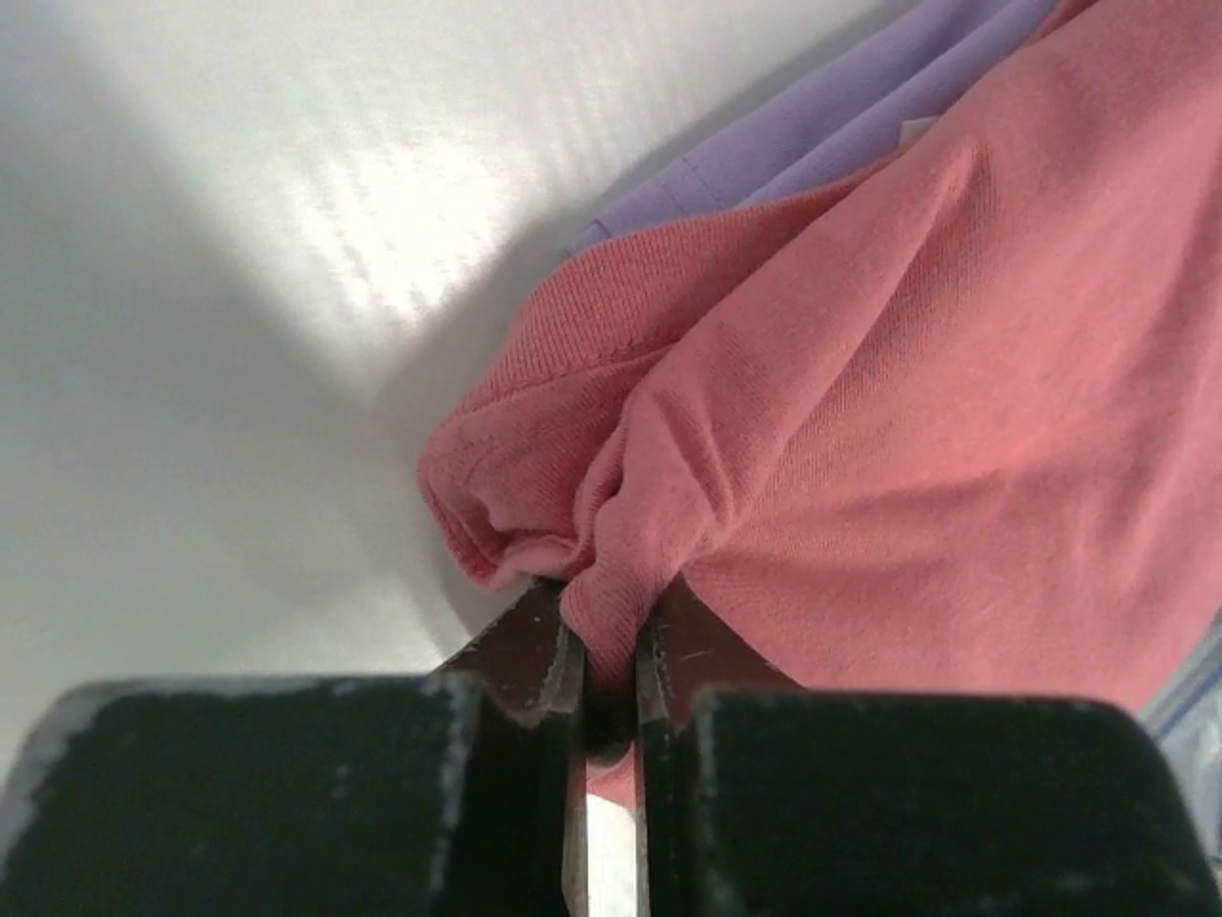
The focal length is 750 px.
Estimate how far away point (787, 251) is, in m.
0.151
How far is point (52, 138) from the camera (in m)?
0.111
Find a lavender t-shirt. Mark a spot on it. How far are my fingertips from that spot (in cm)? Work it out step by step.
Where the fingertips would meet: pixel (609, 543), depth ≈ 14.9 cm
Lavender t-shirt: pixel (841, 134), depth ≈ 16.3 cm
Forward = object depth - fingertip depth = 16.3 - 14.9 = 1.4 cm
Right of the fingertips ≈ 5.1 cm
Down from the fingertips ≈ -8.7 cm
Straight-line distance = √(forward² + right² + down²) = √(1.4² + 5.1² + (-8.7)²) = 10.2 cm
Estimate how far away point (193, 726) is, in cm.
3.4
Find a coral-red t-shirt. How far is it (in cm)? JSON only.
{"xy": [917, 383], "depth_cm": 16.8}
